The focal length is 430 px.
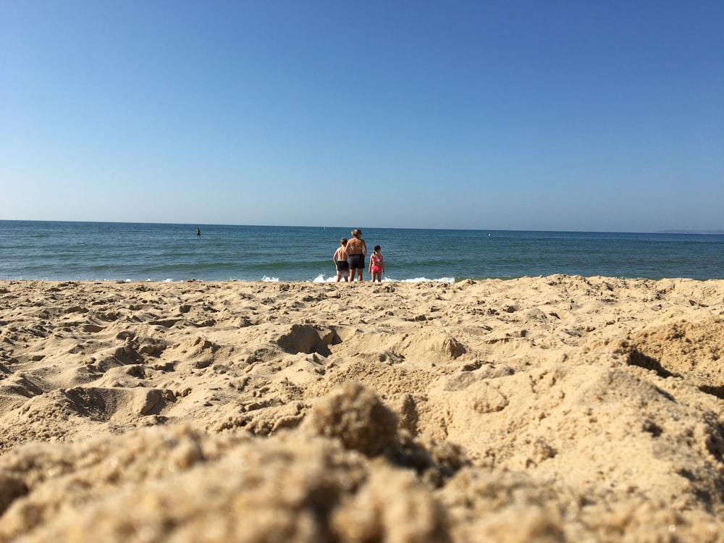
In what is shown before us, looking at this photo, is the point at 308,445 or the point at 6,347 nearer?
the point at 308,445

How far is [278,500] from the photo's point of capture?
694mm

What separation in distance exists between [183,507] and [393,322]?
483 centimetres

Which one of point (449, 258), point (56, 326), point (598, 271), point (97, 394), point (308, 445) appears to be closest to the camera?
point (308, 445)

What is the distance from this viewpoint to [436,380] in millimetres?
2959

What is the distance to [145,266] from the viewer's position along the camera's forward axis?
667 inches

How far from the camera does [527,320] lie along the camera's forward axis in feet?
18.0

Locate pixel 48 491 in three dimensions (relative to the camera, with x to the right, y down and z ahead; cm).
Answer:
(-73, 52, 102)

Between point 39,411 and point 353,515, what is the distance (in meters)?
3.00

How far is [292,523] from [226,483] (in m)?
0.15

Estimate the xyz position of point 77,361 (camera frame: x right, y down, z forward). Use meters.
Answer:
(-2.63, 0.83, 4.00)

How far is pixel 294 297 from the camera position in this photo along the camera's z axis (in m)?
7.52

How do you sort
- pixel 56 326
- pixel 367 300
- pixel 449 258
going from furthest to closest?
1. pixel 449 258
2. pixel 367 300
3. pixel 56 326

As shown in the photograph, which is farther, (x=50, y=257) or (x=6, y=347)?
(x=50, y=257)

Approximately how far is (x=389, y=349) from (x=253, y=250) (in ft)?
77.9

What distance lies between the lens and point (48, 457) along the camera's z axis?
1211 millimetres

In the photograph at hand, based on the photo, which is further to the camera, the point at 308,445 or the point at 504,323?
the point at 504,323

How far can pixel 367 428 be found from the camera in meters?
1.21

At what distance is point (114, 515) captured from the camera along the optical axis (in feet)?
2.39

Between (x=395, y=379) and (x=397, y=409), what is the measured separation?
0.72 meters

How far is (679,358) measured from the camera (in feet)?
10.2

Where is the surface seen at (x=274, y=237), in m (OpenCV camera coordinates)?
(-9.82, -3.84, 48.47)

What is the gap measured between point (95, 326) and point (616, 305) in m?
7.03
